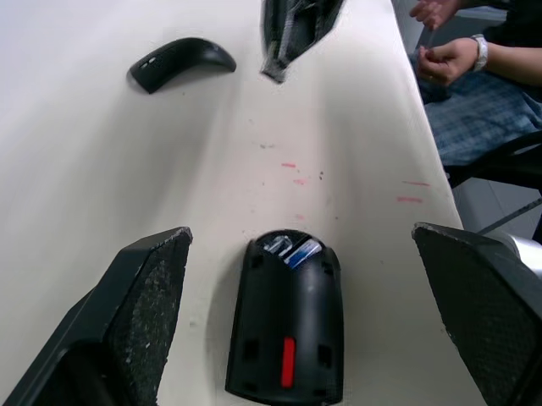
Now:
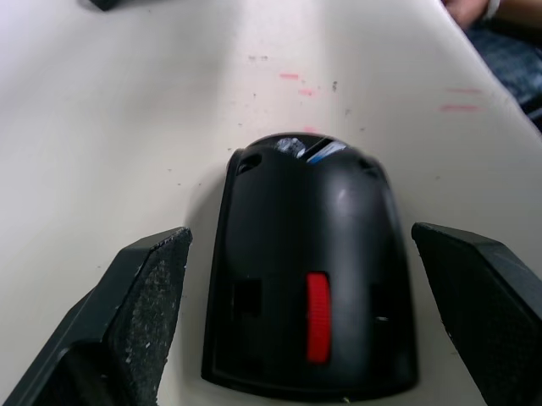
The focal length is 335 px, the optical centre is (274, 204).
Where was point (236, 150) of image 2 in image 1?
[249, 243]
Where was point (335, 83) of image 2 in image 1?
[322, 173]
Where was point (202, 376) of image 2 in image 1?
[225, 389]
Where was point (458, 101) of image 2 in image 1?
[411, 194]
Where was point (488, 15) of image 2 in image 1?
[472, 73]
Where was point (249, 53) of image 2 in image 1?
[261, 142]
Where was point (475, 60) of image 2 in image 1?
[432, 154]
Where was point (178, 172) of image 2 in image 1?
[208, 248]
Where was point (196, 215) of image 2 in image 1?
[220, 284]
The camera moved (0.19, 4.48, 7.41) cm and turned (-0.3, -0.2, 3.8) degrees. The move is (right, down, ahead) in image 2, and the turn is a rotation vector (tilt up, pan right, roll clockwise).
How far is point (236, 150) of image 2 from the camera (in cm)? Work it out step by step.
Match in image 1: (249, 243)
Lens distortion: small
With the camera's turn undone = (249, 243) rotated by (0.3, 0.2, -3.8) degrees = (253, 243)
Parallax in y = 243 - 150 = 93 px
Pixels from centre = 243 - 204 = 39 px
Depth = (focal length × move down - pixels from centre × move ahead) / parallax = (335 × 4.48 - 39 × 7.41) / 93 = (1500.8 - 288.99) / 93 = 1211.81 / 93 = 13.0 cm
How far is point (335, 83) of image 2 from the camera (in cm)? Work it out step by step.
Match in image 1: (322, 173)
Lens distortion: small
With the camera's turn undone = (322, 173) rotated by (0.3, 0.2, -3.8) degrees = (321, 168)
Parallax in y = 168 - 83 = 85 px
Pixels from centre = 168 - 204 = -36 px
Depth = (focal length × move down - pixels from centre × move ahead) / parallax = (335 × 4.48 - (-36) × 7.41) / 85 = (1500.8 - (-266.76)) / 85 = 1767.56 / 85 = 20.8 cm
